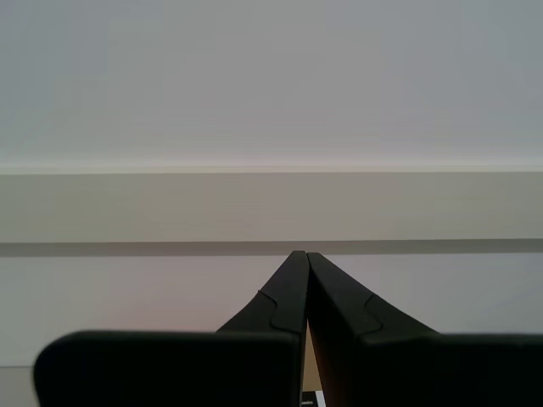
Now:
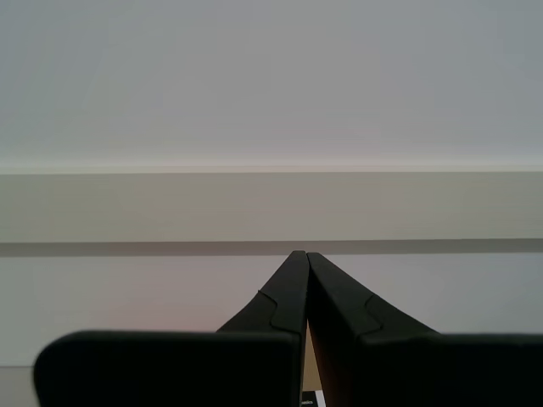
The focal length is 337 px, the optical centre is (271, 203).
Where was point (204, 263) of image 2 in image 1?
[261, 81]
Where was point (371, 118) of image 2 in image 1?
out of view
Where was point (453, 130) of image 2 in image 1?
out of view
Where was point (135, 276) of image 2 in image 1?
[175, 89]
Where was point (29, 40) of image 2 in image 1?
out of view
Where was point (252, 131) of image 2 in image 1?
out of view
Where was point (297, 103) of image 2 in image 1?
out of view
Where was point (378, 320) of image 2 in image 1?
on the gripper
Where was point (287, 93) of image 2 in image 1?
out of view
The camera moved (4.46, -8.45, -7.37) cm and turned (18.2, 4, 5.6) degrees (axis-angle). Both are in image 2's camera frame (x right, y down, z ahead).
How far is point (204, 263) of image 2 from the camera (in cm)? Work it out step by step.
Same point in image 1: (261, 81)
Lens distortion: small
With the camera's turn undone = (261, 81) rotated by (-18.2, -4, -5.6) degrees = (232, 195)
Parallax in y = 195 - 263 = -68 px
Pixels from centre = 195 - 203 = -8 px
Depth = (focal length · move down - pixels from centre · move ahead) / parallax = (337 · (-8.45) - (-8) · (-7.37)) / (-68) = (-2847.65 - 58.96) / (-68) = -2906.61 / (-68) = 42.7 cm
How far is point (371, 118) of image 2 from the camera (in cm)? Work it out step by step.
Same point in image 1: out of view, so can't triangulate
Depth by eye ≈ 38.9 cm
